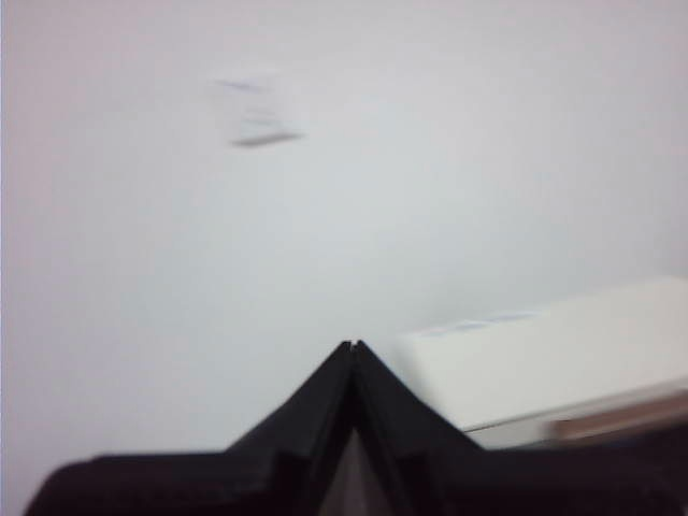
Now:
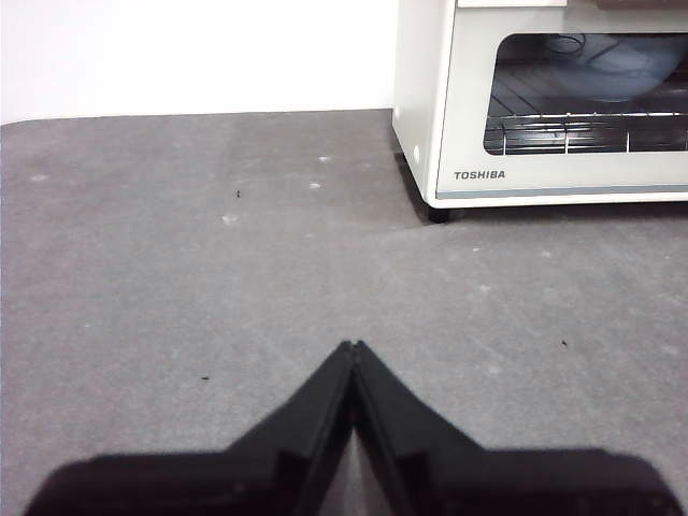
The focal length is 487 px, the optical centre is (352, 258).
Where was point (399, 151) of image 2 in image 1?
hidden
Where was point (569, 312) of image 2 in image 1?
out of view
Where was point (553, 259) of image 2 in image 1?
out of view
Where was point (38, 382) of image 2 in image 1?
out of view
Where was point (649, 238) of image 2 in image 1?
out of view
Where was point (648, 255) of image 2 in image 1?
out of view
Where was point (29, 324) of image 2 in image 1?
out of view
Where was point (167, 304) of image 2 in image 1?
out of view
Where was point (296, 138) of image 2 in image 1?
hidden
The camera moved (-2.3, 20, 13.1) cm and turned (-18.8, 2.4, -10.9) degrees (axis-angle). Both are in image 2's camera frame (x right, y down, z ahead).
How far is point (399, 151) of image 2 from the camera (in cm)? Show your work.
In image 1: hidden, so can't triangulate
Depth ≈ 57.0 cm
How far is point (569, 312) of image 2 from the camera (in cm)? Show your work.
In image 1: out of view, so can't triangulate
Depth ≈ 32.8 cm
